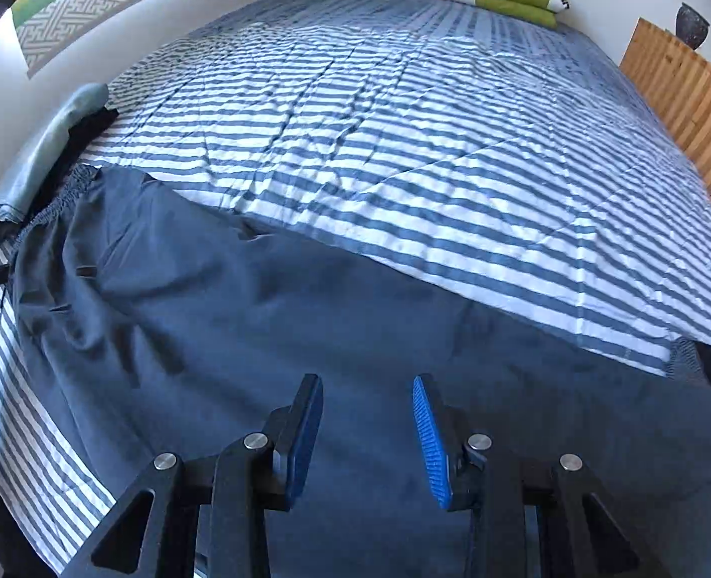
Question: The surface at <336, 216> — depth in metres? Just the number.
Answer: 0.224

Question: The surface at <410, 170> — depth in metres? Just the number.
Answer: 0.243

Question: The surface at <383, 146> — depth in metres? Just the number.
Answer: 0.259

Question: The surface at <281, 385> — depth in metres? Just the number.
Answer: 0.168

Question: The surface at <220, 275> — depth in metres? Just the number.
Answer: 0.203

